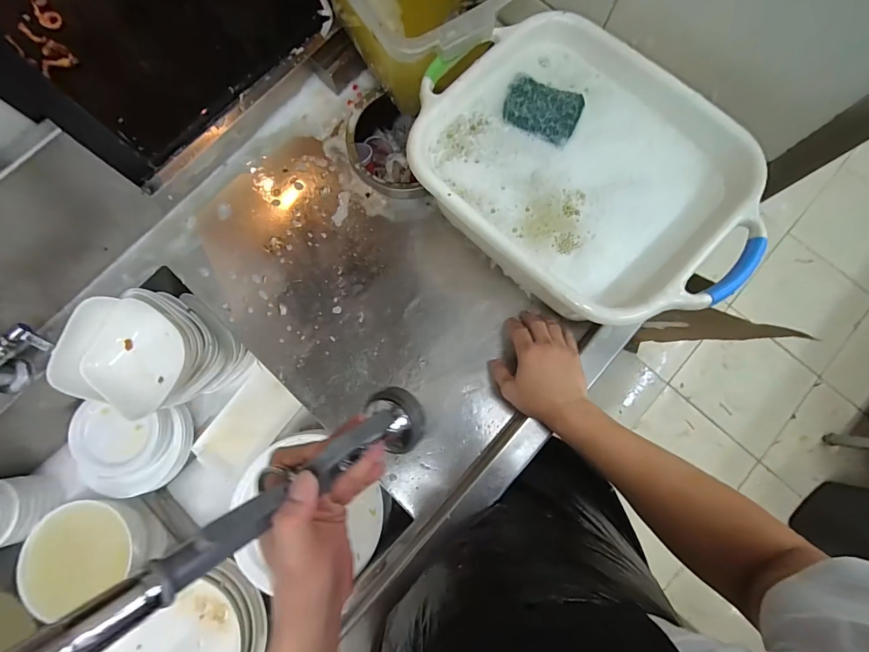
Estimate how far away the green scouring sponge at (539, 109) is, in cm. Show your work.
Edges: (505, 97), (577, 122)
Physical size ≈ 10.2 cm
Apparent size = sqrt((577 - 505)^2 + (122 - 97)^2) = 76 px
Focal length ≈ 380 px
Depth = focal length * physical size / apparent size = 380 * 10.2 / 76 = 51.0 cm
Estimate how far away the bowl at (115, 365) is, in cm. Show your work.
Edges: (63, 331), (179, 377)
Physical size ≈ 18.6 cm
Apparent size = sqrt((179 - 63)^2 + (377 - 331)^2) = 125 px
Depth = focal length * physical size / apparent size = 380 * 18.6 / 125 = 56.5 cm
